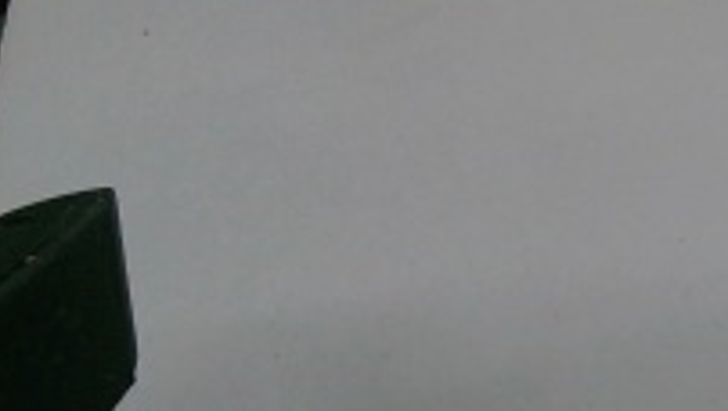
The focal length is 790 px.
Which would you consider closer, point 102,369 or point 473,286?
point 102,369

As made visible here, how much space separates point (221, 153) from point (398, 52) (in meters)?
0.061

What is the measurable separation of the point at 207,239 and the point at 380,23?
0.090 meters

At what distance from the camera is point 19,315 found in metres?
0.075

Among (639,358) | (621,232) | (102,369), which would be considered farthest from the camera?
(621,232)

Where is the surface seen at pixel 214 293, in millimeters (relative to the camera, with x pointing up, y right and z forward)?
(-21, -35, 191)

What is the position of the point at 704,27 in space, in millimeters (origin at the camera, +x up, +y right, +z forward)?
(56, 107, 235)

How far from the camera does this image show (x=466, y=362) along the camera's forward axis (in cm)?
17.5

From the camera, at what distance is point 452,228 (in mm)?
197

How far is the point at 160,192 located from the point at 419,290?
0.241ft

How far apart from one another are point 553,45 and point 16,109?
156mm

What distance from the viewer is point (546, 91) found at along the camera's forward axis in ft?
0.730

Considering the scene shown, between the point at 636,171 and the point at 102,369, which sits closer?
the point at 102,369

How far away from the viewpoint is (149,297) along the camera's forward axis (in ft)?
0.628

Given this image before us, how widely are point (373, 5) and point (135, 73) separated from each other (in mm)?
75

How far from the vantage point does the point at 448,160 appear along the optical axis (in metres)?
0.210

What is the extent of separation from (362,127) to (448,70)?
3.3cm

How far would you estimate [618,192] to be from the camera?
20.0cm

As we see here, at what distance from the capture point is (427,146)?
0.702ft

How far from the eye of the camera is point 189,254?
19.8cm

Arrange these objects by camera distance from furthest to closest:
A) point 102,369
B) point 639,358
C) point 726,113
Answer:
1. point 726,113
2. point 639,358
3. point 102,369

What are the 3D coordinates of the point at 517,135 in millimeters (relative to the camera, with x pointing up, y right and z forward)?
(20, 43, 214)

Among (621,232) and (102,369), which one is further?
(621,232)
